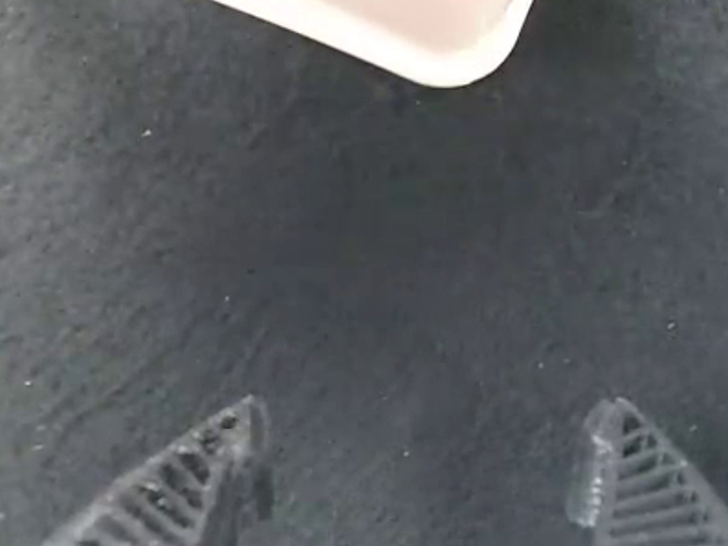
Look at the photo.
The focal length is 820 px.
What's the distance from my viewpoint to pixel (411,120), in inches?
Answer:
7.9 in.
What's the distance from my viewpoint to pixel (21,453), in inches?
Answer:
6.9 in.
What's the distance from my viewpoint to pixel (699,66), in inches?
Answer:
8.2 in.
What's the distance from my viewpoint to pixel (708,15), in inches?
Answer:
8.4 in.
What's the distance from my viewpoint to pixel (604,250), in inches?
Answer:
7.6 in.
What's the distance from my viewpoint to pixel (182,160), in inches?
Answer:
7.7 in.
